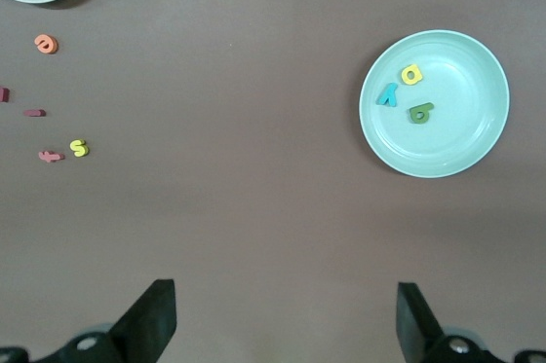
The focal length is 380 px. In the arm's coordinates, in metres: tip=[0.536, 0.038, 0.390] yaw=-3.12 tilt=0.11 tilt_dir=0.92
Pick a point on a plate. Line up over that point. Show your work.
Plate: pixel (432, 125)
Spot straight below the gripper: (322, 139)
Gap right in the picture ≈ 0.156 m
Gap up in the picture ≈ 0.022 m
Picture right, in the arm's axes = (cos(yaw), sin(yaw)) = (cos(-3.12), sin(-3.12)) = (-1.000, -0.022)
Picture up, in the arm's axes = (-sin(yaw), cos(yaw)) = (0.022, -1.000)
Move = gap right · picture right + gap up · picture up = 0.156 · (-1.000, -0.022) + 0.022 · (0.022, -1.000) = (-0.156, -0.025) m
New position = tip + move = (0.536, 0.038) + (-0.156, -0.025) = (0.380, 0.013) m
Length of the move = √((-0.156)² + (-0.025)²) = 0.158 m
Already lined up (within 0.02 m)? 0.158 ≥ 0.02, so no
